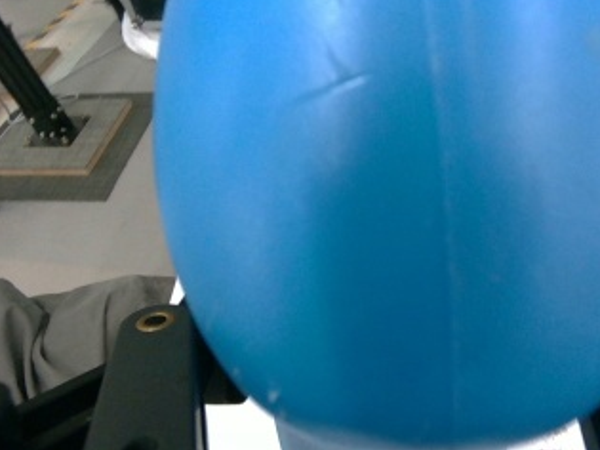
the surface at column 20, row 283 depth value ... 1184 millimeters
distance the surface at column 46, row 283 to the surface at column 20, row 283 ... 77 millimeters
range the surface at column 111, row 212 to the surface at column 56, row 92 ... 842 millimeters
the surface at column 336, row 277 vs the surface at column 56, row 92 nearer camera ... The surface at column 336, row 277
